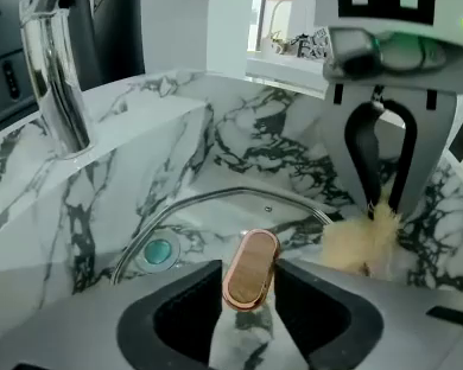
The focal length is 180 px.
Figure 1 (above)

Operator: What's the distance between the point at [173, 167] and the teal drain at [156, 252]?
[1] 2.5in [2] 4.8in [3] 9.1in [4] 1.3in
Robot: 2
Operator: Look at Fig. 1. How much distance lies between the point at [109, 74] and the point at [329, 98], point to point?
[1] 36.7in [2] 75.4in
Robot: 1
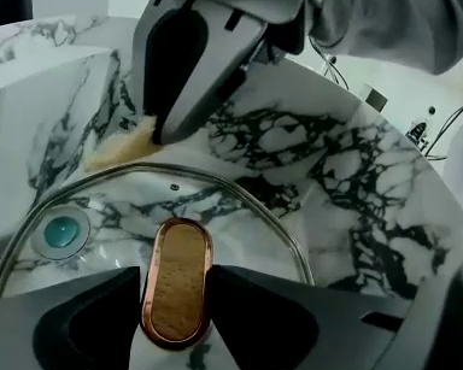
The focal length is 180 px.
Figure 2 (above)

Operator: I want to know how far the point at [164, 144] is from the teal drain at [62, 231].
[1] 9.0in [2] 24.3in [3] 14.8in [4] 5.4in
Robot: 4
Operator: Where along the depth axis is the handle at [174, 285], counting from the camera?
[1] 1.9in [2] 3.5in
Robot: 2
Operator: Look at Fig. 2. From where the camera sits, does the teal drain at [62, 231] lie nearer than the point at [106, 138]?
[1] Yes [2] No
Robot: 1
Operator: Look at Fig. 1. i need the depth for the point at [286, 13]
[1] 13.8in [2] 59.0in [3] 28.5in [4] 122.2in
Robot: 4
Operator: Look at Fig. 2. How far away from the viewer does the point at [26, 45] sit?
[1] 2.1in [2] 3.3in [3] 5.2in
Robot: 2
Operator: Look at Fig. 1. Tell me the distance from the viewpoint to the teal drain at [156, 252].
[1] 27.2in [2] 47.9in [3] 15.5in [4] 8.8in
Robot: 4
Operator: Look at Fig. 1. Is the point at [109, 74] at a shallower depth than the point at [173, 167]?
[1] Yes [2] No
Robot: 2
